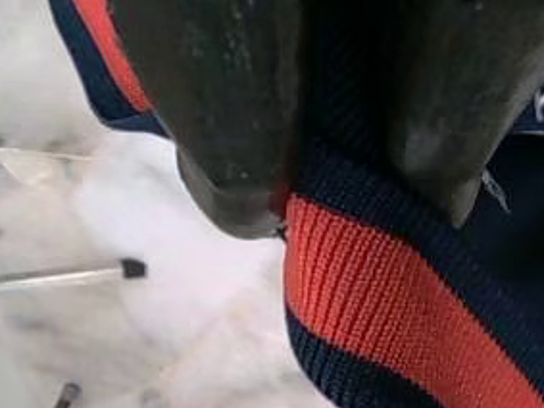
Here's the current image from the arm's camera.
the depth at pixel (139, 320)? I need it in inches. About 45.3 inches
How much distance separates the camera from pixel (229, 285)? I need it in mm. About 1052 millimetres
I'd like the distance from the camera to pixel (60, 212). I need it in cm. About 116.2 centimetres
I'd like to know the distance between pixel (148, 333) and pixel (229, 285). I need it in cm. About 18.3 centimetres
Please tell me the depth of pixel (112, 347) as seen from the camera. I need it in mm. About 1194 millimetres
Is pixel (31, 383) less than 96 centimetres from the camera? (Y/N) N
